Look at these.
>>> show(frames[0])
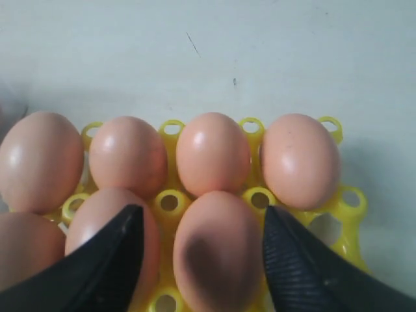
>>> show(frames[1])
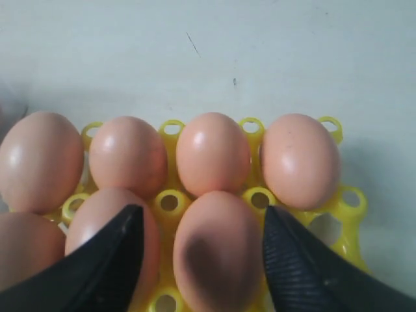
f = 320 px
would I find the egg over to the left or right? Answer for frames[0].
right
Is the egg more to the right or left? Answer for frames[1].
right
